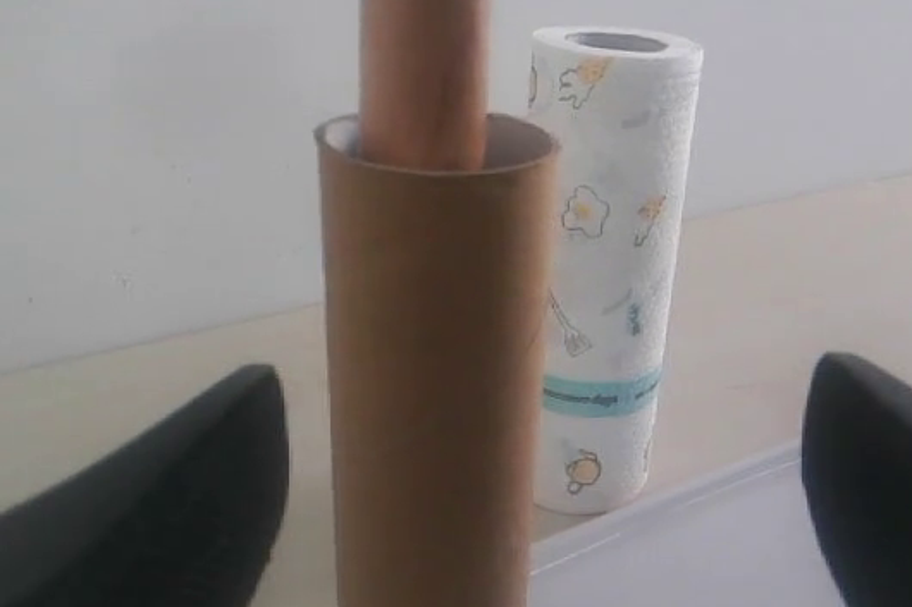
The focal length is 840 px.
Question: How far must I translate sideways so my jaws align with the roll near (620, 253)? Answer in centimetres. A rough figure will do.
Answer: 3 cm to the right

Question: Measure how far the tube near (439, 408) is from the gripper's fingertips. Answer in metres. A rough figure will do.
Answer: 0.05 m

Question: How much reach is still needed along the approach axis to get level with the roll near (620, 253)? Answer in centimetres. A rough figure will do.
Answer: 27 cm

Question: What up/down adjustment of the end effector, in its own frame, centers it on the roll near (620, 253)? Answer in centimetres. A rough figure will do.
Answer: 8 cm down

